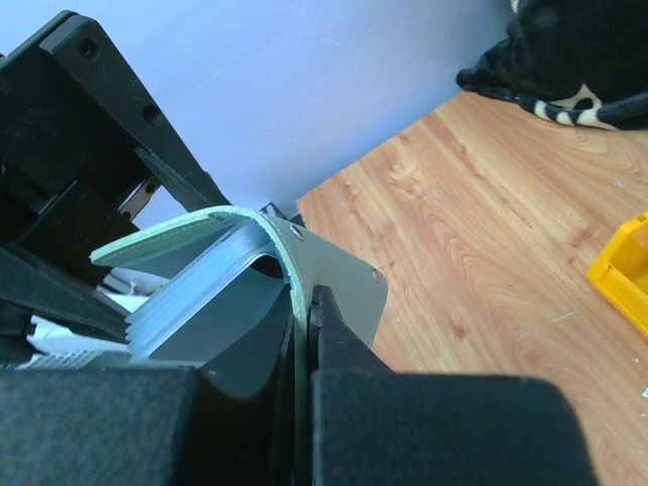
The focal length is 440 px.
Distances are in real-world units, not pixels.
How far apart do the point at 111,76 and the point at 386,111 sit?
0.58m

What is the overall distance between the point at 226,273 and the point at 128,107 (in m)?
0.09

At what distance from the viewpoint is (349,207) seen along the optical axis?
664mm

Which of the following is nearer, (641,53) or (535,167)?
(641,53)

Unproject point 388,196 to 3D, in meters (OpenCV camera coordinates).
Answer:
(0.094, -0.067, 0.636)

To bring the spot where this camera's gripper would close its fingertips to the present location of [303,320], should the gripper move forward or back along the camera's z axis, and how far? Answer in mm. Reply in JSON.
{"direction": "back", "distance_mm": 39}

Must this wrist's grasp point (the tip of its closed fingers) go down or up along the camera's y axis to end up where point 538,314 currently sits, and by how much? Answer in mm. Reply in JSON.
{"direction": "down", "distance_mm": 56}

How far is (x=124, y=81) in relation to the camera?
0.17 m

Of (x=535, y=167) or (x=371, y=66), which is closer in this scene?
(x=535, y=167)

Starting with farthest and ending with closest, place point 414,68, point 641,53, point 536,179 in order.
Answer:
point 414,68
point 536,179
point 641,53

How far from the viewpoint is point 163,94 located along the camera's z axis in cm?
58.2

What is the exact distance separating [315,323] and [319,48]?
0.57 m

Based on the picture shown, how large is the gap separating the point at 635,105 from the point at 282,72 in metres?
0.43

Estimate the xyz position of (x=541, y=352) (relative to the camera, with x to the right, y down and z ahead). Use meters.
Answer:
(0.216, 0.109, 0.429)

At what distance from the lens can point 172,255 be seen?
0.510 feet

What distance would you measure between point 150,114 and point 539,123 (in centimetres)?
54.7

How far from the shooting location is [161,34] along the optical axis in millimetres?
533

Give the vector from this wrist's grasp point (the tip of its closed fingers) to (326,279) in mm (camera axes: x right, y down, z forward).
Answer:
(6, -6, 5)

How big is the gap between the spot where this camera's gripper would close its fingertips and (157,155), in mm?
91

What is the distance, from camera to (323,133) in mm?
692

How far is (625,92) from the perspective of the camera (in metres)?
0.48

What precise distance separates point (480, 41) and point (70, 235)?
0.66 metres

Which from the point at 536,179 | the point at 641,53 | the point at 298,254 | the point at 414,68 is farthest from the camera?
the point at 414,68

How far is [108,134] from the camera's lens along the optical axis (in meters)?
0.19

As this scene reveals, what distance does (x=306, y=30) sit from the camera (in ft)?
1.91

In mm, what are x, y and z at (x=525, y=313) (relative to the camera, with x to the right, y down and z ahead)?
(213, 74, 457)

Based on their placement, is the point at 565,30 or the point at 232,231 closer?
the point at 232,231
